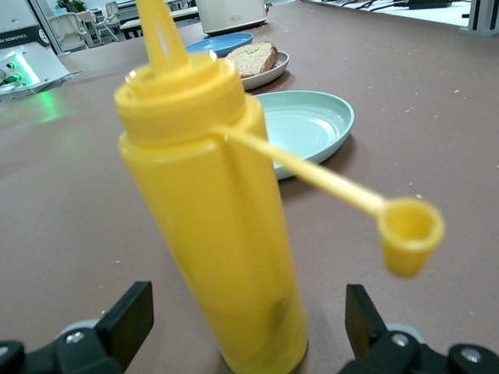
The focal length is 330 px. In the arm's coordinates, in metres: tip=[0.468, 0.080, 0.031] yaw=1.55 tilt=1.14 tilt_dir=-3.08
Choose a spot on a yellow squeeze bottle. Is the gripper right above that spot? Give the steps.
Yellow squeeze bottle: pixel (210, 191)
Where the gripper would land: (267, 334)
Gap right in the picture ≈ 0.008 m (measured in the arm's xy plane; from this camera angle, the point appears left of the landing spot)
Gap up in the picture ≈ -0.030 m (measured in the arm's xy plane; from this camera angle, the point appears above the landing spot)
Picture right, in the arm's axes = (cos(yaw), sin(yaw)) = (cos(1.55), sin(1.55)) = (0.021, 1.000)
Picture up, in the arm's axes = (-sin(yaw), cos(yaw)) = (-1.000, 0.021)
Move = gap right · picture right + gap up · picture up = 0.008 · (0.021, 1.000) + (-0.030) · (-1.000, 0.021) = (0.030, 0.007) m
Target = tip + move = (0.468, 0.080) + (0.030, 0.007) = (0.498, 0.087) m
Distance to move = √(0.030² + 0.007²) = 0.031 m
Lined up (within 0.02 m)? 0.031 ≥ 0.02, so no
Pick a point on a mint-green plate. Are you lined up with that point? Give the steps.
Mint-green plate: pixel (309, 123)
Where the gripper would land: (267, 334)
Gap right in the picture ≈ 0.051 m
Gap up in the picture ≈ 0.253 m
Picture right, in the arm's axes = (cos(yaw), sin(yaw)) = (cos(1.55), sin(1.55)) = (0.021, 1.000)
Picture up, in the arm's axes = (-sin(yaw), cos(yaw)) = (-1.000, 0.021)
Move = gap right · picture right + gap up · picture up = 0.051 · (0.021, 1.000) + 0.253 · (-1.000, 0.021) = (-0.252, 0.056) m
Target = tip + move = (0.468, 0.080) + (-0.252, 0.056) = (0.216, 0.136) m
Distance to move = √((-0.252)² + 0.056²) = 0.258 m
Lined up (within 0.02 m)? 0.258 ≥ 0.02, so no
